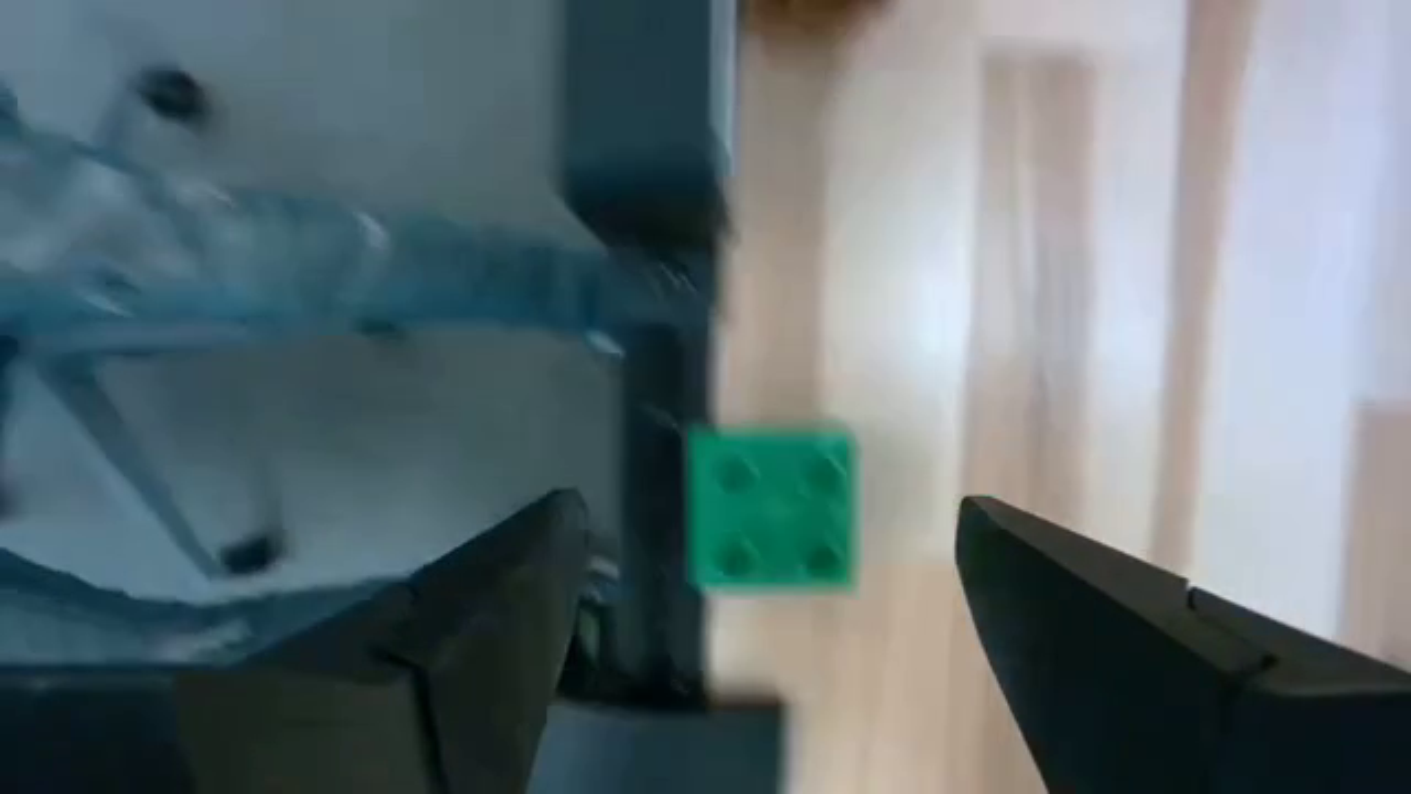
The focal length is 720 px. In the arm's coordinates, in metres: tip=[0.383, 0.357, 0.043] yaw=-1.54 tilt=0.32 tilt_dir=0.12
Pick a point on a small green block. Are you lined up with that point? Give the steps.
Small green block: at (768, 508)
Going straight down, the gripper lands at: (765, 492)
Error right in the picture ≈ 0.001 m
Error up in the picture ≈ -0.003 m
Picture right, in the arm's axes = (cos(yaw), sin(yaw)) = (cos(-1.54), sin(-1.54)) = (0.031, -1.000)
Picture up, in the arm's axes = (-sin(yaw), cos(yaw)) = (1.000, 0.031)
Move = error right × picture right + error up × picture up = 0.001 × (0.031, -1.000) + (-0.003) × (1.000, 0.031) = (-0.003, -0.001) m
Goal = tip + move = (0.383, 0.357) + (-0.003, -0.001) = (0.380, 0.356) m
Length of the move = √((-0.003)² + (-0.001)²) = 0.003 m
Lined up (within 0.02 m)? 0.003 < 0.02, so yes
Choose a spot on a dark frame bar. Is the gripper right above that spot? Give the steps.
Dark frame bar: at (662, 442)
Going straight down, the gripper lands at: (765, 492)
Error right in the picture ≈ -0.022 m
Error up in the picture ≈ 0.008 m
Picture right, in the arm's axes = (cos(yaw), sin(yaw)) = (cos(-1.54), sin(-1.54)) = (0.031, -1.000)
Picture up, in the arm's axes = (-sin(yaw), cos(yaw)) = (1.000, 0.031)
Move = error right × picture right + error up × picture up = -0.022 × (0.031, -1.000) + 0.008 × (1.000, 0.031) = (0.007, 0.022) m
Goal = tip + move = (0.383, 0.357) + (0.007, 0.022) = (0.390, 0.379) m
Length of the move = √(0.007² + 0.022²) = 0.023 m
Lined up (within 0.02 m)? 0.023 ≥ 0.02, so no
